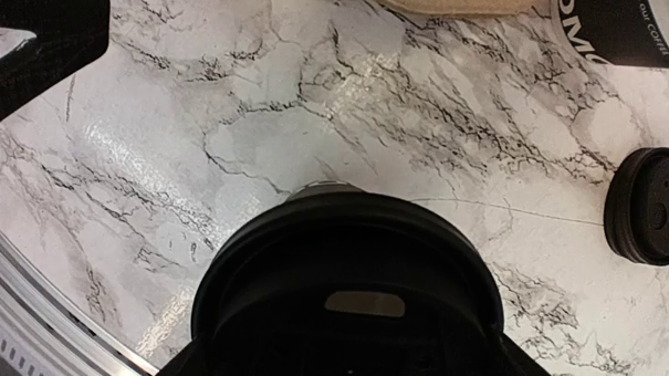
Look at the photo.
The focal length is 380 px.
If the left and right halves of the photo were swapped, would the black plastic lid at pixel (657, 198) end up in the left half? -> yes
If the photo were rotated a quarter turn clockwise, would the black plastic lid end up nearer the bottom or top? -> bottom
